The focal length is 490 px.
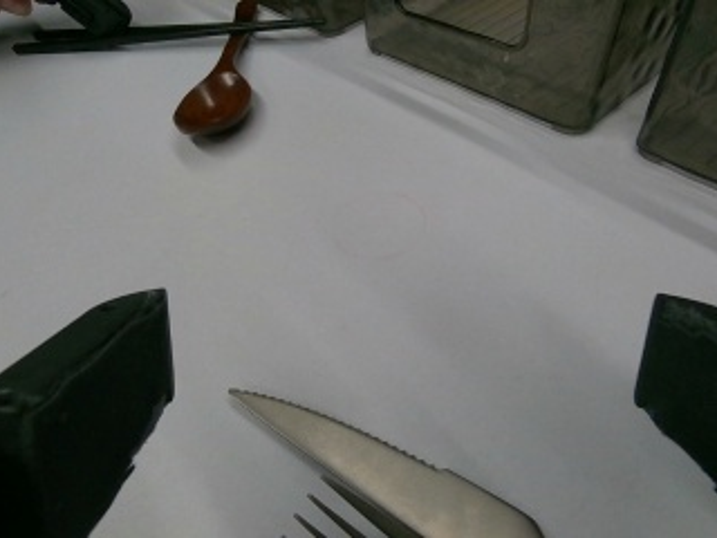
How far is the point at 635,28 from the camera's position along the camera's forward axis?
19.8cm

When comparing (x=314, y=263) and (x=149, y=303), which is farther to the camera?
(x=314, y=263)

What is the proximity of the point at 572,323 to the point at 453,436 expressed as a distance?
0.056 m

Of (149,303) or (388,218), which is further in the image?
(388,218)

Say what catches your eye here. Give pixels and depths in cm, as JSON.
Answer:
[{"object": "serrated steel knife", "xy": [373, 460], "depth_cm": 14.1}]

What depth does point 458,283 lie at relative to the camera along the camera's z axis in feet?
0.585

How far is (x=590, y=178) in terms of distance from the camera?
20.4 cm

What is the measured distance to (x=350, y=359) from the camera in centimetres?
16.4

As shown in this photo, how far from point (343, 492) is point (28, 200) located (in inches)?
8.71

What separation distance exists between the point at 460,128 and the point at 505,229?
0.070 meters

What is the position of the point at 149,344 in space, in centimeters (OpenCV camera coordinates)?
(-3.2, 1.2, 7.4)

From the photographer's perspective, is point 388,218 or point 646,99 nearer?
point 388,218

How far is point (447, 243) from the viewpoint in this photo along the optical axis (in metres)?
0.191

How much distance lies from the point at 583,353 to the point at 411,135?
132 millimetres

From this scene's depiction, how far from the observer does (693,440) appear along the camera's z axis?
77mm

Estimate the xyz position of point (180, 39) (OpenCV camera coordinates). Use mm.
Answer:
(-125, -161, 338)

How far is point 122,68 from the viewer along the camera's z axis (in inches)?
12.95

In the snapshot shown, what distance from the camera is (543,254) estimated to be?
182 millimetres
